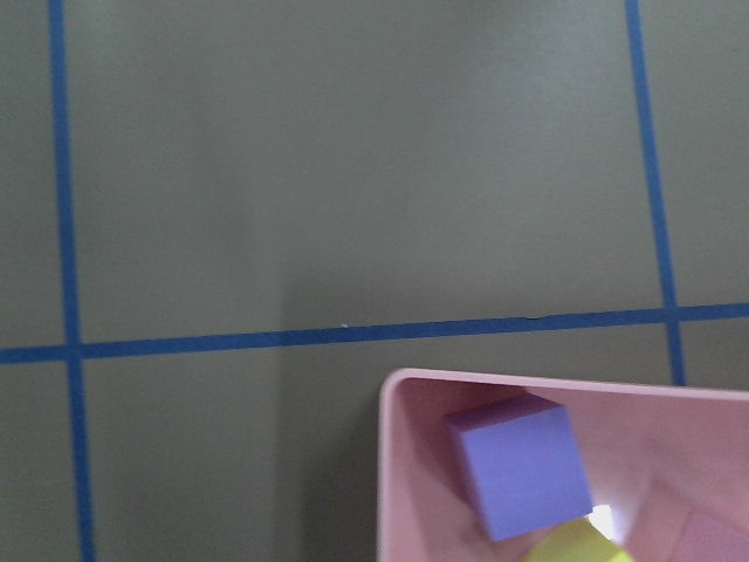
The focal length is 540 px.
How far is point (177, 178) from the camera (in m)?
0.363
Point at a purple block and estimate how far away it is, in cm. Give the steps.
Pixel: (516, 445)
Opposite edges: (503, 402), (538, 527)
Span in the image = √((538 - 503)² + (527 - 402)²) = 130 px
Real span ≈ 7.3 cm
Depth = focal length × real span / span in the image = 540 × 7.3 / 130 = 30.3 cm
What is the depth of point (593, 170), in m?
0.378
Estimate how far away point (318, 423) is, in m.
0.360
